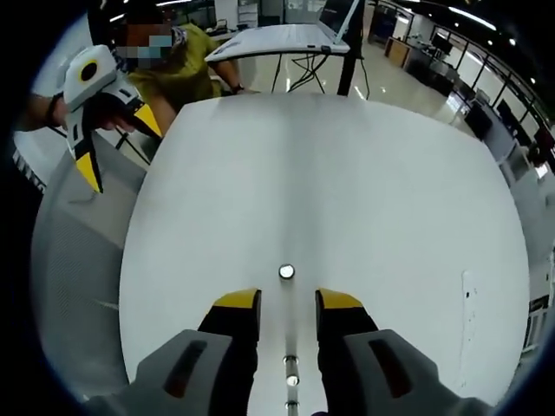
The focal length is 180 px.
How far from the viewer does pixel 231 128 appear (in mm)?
318

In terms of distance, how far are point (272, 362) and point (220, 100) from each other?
0.514m

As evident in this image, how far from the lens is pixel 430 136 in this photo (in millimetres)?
345

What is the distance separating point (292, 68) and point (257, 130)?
2.521m

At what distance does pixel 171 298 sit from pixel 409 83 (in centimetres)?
408.0

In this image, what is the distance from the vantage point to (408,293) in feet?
0.627

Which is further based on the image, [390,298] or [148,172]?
[148,172]

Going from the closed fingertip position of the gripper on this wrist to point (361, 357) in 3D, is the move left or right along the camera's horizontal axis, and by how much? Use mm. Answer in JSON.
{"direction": "right", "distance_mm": 21}

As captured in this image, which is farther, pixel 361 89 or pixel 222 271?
pixel 361 89

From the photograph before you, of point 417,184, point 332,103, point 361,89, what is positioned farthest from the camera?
point 361,89

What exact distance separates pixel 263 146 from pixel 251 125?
6.8cm

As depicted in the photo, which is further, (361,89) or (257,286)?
(361,89)

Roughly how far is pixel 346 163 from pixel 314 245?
14.9 centimetres

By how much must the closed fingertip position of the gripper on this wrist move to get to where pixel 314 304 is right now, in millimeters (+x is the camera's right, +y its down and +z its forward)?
(29, 45, 66)

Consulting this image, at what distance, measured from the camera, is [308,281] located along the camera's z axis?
0.668 ft

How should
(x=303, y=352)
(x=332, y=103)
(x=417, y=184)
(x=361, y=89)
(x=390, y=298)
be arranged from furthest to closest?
(x=361, y=89)
(x=332, y=103)
(x=417, y=184)
(x=390, y=298)
(x=303, y=352)

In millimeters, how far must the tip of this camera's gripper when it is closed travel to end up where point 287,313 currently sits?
81

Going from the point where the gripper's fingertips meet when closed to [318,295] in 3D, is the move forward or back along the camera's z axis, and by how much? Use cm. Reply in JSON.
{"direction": "back", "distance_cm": 2.5}

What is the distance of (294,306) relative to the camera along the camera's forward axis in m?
0.190

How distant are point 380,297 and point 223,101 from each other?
19.42 inches

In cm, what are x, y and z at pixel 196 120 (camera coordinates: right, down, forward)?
(-19.6, -20.1, 33.7)

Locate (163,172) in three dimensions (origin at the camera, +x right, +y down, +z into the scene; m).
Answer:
(-0.219, -0.070, 0.273)

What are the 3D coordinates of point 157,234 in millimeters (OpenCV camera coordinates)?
(-189, 33, 223)

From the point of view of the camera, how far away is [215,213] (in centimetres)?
24.0

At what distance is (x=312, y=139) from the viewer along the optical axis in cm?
30.3

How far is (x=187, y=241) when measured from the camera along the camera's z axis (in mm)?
221

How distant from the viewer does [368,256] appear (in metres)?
0.216
